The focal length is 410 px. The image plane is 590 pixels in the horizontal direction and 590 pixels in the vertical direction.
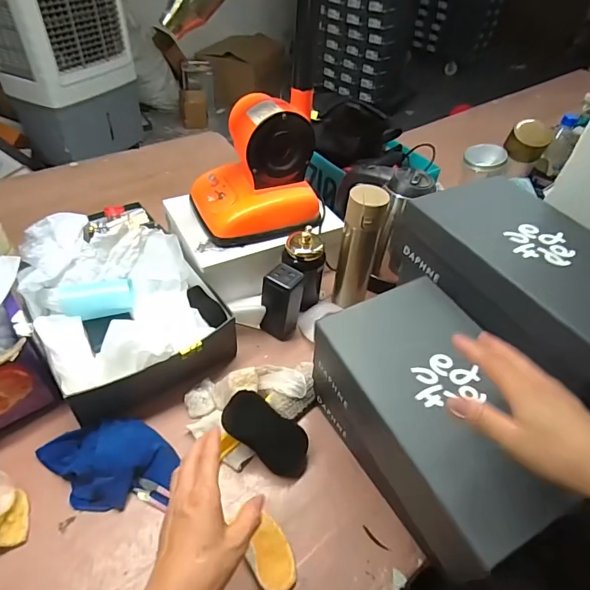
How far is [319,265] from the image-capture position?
723mm

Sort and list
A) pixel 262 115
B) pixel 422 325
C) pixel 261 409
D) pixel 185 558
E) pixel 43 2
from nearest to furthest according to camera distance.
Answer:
1. pixel 185 558
2. pixel 422 325
3. pixel 261 409
4. pixel 262 115
5. pixel 43 2

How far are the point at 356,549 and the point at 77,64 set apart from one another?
2370mm

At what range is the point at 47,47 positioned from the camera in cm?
185.9

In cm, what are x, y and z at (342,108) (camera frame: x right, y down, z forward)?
(10.3, -40.7, 89.8)

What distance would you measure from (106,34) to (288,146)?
6.537 feet

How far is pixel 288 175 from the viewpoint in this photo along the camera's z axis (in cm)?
73.8

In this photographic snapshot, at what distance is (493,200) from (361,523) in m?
0.460

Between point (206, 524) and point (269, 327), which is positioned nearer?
point (206, 524)

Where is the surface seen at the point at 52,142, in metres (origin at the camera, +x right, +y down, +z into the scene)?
(-1.255, -0.790, 2.126)

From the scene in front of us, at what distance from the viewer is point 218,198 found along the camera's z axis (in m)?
0.734

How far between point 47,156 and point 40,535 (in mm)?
2210

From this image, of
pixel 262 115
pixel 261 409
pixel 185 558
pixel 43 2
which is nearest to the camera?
pixel 185 558

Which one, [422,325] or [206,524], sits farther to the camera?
[422,325]

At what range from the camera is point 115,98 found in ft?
7.456

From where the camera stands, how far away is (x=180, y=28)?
1.752 feet

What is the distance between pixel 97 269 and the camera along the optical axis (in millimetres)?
713

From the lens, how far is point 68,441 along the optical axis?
1.877 ft

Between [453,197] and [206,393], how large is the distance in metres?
0.457

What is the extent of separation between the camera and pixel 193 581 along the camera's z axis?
30.9 cm

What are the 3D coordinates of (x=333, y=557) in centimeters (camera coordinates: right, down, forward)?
(4.8, 32.1, 50.4)

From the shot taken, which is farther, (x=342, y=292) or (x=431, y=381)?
(x=342, y=292)

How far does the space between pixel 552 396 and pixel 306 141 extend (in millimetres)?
546
